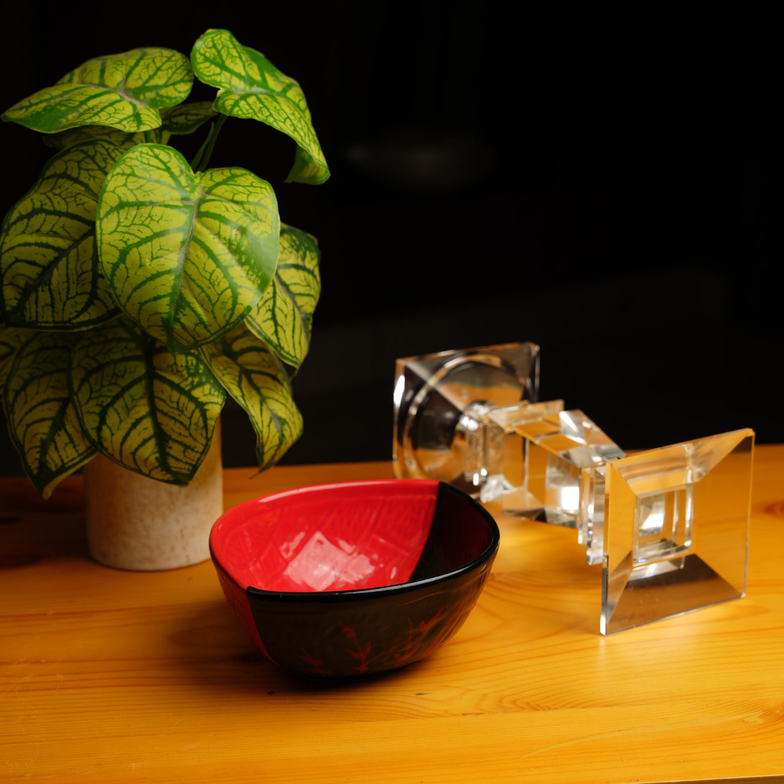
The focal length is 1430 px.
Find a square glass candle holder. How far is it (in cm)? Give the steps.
Location: (581, 478)
Edges: (396, 378), (744, 569)
Apparent span = √((744 − 396)² + (569 − 378)²) = 397 px
True span ≈ 19.6 cm
Distance from the camera = focal length × true span ÷ apparent span = 1430 × 19.6 ÷ 397 = 70.6 cm
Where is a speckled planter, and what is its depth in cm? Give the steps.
Location: (152, 514)
Edges: (88, 523), (223, 505)
Apparent span = √((223 − 88)² + (523 − 505)²) = 136 px
True span ≈ 6.9 cm
Distance from the camera = focal length × true span ÷ apparent span = 1430 × 6.9 ÷ 136 = 72.6 cm
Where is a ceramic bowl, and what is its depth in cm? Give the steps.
Location: (355, 573)
Edges: (221, 585), (494, 556)
Apparent span = √((494 − 221)² + (585 − 556)²) = 275 px
True span ≈ 12.8 cm
Distance from the camera = focal length × true span ÷ apparent span = 1430 × 12.8 ÷ 275 = 66.6 cm
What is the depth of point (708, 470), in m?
0.692
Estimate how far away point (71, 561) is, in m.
0.746
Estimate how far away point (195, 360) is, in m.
0.675
